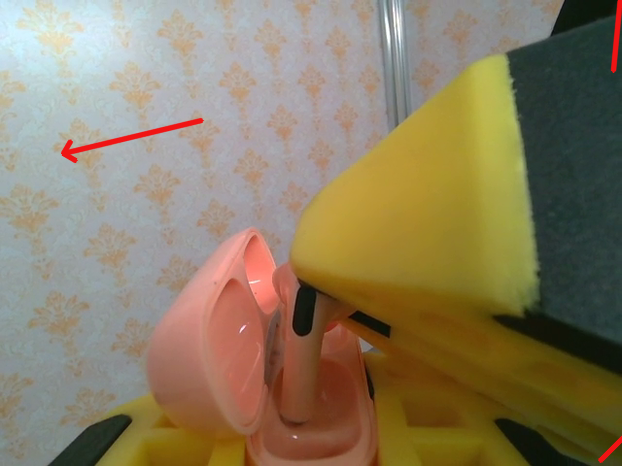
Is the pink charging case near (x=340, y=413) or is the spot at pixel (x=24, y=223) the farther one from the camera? the spot at pixel (x=24, y=223)
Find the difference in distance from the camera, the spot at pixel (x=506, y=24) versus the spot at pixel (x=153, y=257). 101 mm
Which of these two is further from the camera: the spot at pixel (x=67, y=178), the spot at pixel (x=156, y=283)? the spot at pixel (x=156, y=283)
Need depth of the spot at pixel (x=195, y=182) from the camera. 521 mm
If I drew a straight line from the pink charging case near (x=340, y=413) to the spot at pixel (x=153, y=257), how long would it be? 473 mm
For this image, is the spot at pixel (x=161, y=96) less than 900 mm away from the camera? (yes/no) yes
